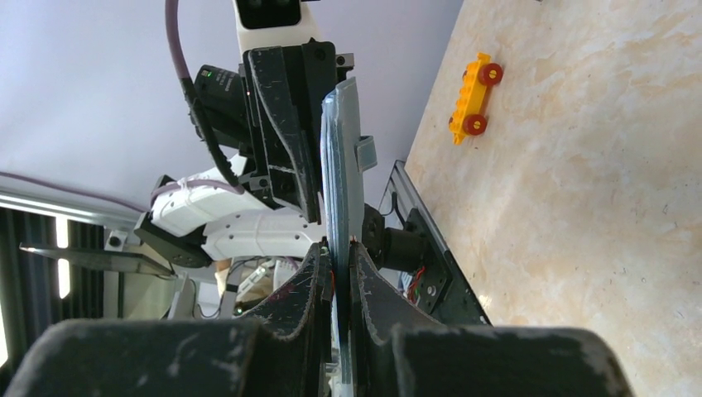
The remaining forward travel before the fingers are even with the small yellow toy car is 32.8 centimeters.
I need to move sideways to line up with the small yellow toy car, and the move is 17.1 centimeters to the right.
